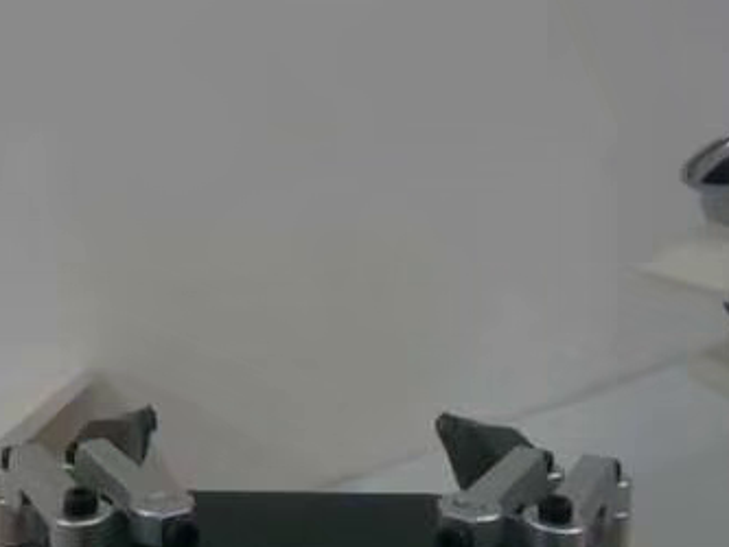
Prompt: What's the range from the camera to the spot at 655,101?
Response: 66.5 cm

Prompt: Please verify whether the lens is less than 100 cm from the spot at 655,432. (yes/no)
Response: Yes

Prompt: Distance between the spot at 174,394 and the spot at 158,268 please
Response: 12.9 cm

